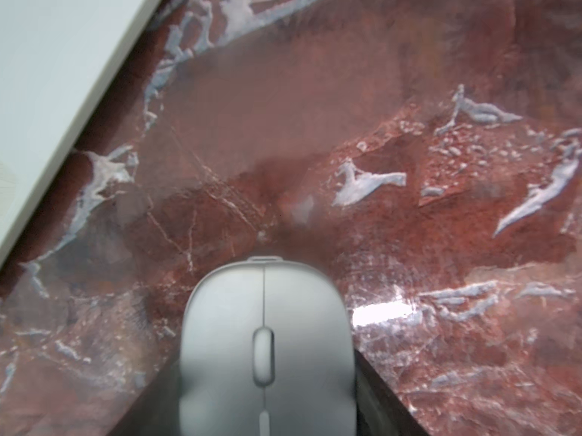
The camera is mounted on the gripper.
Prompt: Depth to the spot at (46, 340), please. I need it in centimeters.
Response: 9.0 centimeters

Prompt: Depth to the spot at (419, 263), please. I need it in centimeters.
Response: 9.7 centimeters

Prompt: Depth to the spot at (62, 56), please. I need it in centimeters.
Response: 7.1 centimeters

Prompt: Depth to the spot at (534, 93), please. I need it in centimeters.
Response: 9.2 centimeters

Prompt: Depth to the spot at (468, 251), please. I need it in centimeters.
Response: 9.8 centimeters

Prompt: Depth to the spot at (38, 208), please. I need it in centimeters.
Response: 8.4 centimeters

